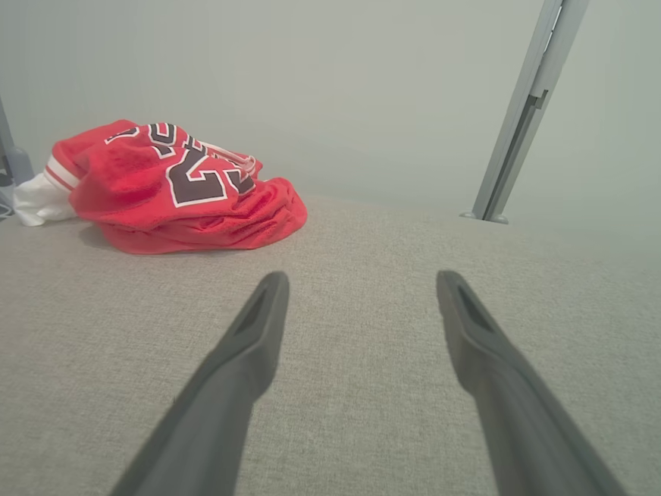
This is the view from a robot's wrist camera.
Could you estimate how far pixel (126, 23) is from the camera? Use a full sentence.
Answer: Measured from the camera, pixel (126, 23) is 0.636 meters away.
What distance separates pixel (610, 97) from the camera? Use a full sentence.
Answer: The distance between the lens and pixel (610, 97) is 0.625 meters.
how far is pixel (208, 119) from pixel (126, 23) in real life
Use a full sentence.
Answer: In the real scene, pixel (126, 23) and pixel (208, 119) are separated by 0.196 meters, point to point.
